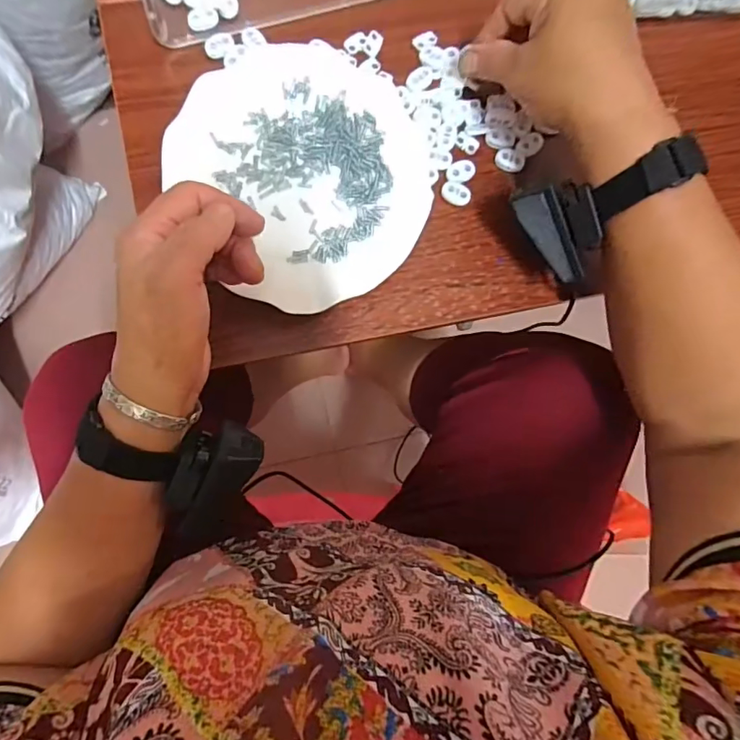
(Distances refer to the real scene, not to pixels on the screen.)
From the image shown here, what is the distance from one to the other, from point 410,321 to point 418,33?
0.23 meters

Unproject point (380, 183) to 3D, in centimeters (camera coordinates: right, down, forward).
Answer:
(0.2, -13.5, 37.3)

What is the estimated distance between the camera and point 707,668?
0.21 m

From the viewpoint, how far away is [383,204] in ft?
1.21

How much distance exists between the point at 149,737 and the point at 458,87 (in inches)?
17.61

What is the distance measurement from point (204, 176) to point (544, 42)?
0.23 m

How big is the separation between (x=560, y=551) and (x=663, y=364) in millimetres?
166

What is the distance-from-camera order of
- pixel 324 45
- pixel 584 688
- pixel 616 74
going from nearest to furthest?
pixel 584 688 < pixel 616 74 < pixel 324 45

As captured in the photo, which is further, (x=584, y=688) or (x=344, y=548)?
(x=344, y=548)

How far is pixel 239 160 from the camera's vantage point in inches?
14.05

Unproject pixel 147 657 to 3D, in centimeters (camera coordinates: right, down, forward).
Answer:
(-10.3, 13.2, 20.7)

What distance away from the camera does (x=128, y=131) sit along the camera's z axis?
0.35 m

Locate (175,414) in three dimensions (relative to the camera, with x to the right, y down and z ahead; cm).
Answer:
(-10.6, 2.4, 24.9)

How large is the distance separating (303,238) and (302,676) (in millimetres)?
277

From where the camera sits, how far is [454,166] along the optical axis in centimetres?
39.5

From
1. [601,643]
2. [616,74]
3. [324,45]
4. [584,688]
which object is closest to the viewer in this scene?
[584,688]

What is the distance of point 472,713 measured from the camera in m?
0.20

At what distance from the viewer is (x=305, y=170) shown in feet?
1.21

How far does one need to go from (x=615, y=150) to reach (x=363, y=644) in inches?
12.01

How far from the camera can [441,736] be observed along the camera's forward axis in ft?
0.64

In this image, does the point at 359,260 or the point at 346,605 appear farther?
the point at 359,260

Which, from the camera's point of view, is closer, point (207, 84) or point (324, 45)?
point (207, 84)

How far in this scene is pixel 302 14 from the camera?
386 millimetres
